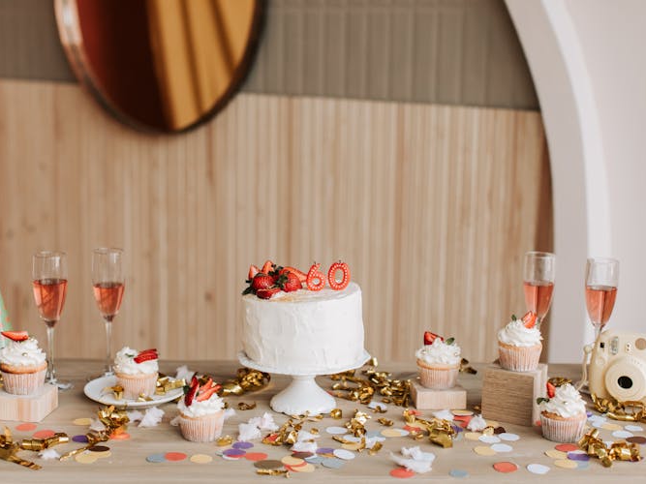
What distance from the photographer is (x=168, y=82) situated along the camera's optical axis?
2.97 m

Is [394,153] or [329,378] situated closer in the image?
[329,378]

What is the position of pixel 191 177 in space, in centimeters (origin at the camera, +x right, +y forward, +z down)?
(-51, 304, -25)

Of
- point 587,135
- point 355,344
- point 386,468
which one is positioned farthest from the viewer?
point 587,135

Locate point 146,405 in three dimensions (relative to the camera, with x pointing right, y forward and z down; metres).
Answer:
(-0.34, 1.52, 0.31)

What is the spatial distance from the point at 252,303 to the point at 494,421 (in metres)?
0.51

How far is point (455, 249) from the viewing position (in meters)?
3.00

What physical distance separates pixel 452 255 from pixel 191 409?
1806 mm

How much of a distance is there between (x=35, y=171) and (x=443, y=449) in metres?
2.27

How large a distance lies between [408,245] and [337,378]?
135 centimetres

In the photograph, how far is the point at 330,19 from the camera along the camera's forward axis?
9.52 ft

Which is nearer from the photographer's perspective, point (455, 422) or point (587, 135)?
point (455, 422)

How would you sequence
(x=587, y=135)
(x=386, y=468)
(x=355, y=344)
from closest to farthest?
(x=386, y=468) < (x=355, y=344) < (x=587, y=135)

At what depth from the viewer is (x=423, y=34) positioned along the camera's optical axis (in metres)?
2.88

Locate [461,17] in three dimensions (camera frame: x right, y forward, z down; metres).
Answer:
(0.50, 2.85, -0.81)

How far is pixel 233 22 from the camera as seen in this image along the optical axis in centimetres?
290

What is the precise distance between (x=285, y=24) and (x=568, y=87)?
1032 millimetres

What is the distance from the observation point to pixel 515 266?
299cm

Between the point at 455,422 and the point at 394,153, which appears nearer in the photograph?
the point at 455,422

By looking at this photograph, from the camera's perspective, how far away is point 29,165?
3.08 metres

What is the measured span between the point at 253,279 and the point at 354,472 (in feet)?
1.51

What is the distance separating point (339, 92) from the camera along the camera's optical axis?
2948mm

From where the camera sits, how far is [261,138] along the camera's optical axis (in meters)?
3.00
